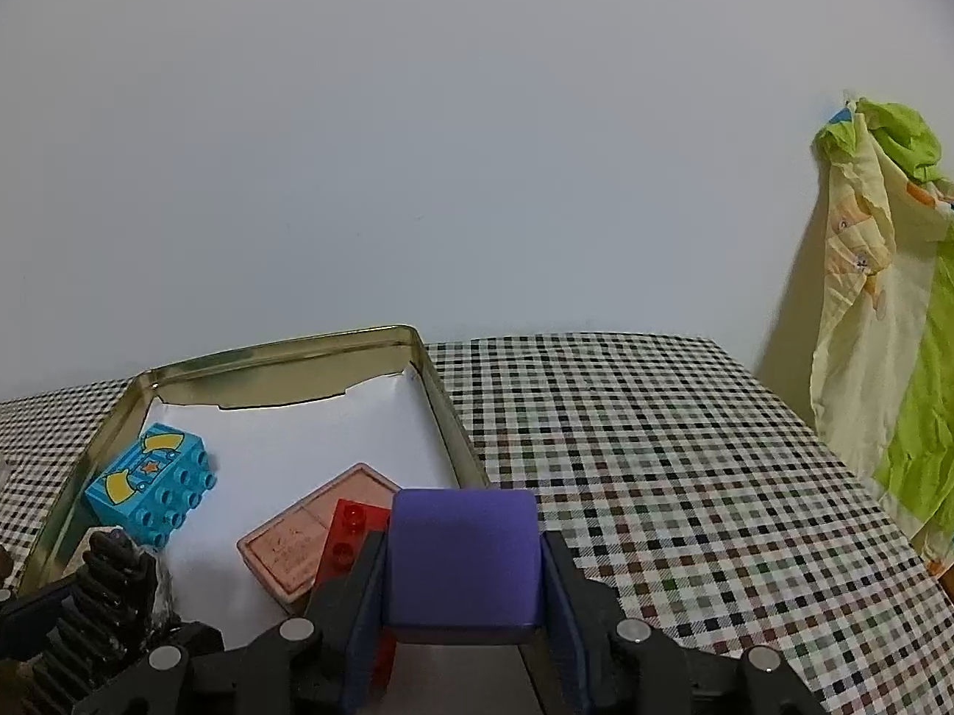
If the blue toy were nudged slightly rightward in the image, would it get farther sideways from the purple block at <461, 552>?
no

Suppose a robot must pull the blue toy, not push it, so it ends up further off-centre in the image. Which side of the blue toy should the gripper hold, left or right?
left

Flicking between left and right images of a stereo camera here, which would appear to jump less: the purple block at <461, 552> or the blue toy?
the blue toy

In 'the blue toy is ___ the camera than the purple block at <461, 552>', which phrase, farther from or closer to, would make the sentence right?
farther from

